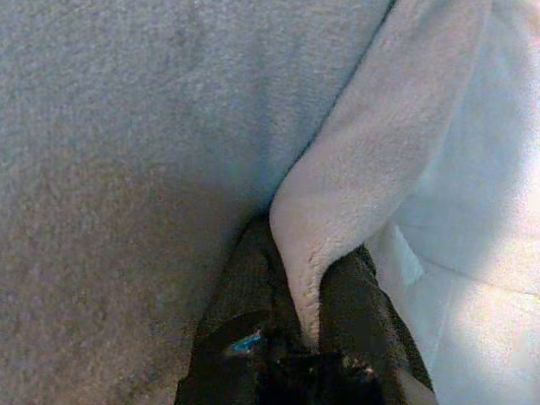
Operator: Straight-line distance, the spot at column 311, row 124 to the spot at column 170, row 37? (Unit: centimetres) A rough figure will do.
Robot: 3
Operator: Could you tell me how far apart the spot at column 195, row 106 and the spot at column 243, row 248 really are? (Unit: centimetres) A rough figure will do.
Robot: 3
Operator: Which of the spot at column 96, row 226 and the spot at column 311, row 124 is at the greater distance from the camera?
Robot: spot at column 311, row 124
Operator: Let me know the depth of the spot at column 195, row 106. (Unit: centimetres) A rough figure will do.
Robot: 7
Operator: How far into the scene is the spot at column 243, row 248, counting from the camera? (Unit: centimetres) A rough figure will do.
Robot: 7
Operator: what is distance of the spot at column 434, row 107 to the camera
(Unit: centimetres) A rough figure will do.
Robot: 8
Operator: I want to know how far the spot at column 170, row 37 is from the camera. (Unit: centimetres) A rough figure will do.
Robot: 6
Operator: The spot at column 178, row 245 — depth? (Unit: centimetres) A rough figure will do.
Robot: 7
